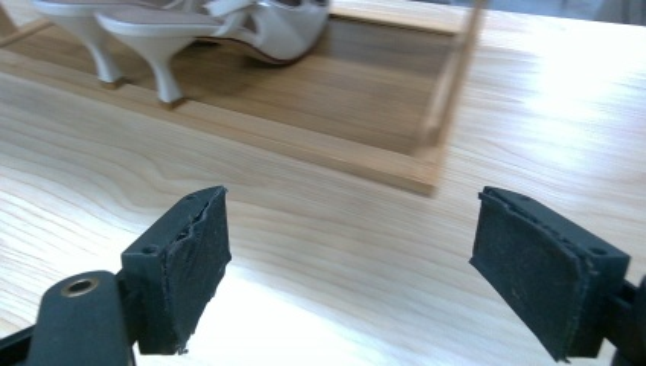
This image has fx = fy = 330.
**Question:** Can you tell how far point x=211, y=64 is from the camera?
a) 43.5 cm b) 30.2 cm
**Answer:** b

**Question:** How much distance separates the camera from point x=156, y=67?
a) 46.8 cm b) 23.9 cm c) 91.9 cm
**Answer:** b

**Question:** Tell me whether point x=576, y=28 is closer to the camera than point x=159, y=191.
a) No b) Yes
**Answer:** a

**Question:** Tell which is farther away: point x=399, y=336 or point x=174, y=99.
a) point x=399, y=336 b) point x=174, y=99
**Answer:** b

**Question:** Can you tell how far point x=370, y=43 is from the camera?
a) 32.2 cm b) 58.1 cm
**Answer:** a

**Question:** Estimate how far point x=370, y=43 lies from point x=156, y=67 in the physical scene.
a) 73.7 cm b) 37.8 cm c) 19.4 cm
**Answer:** c

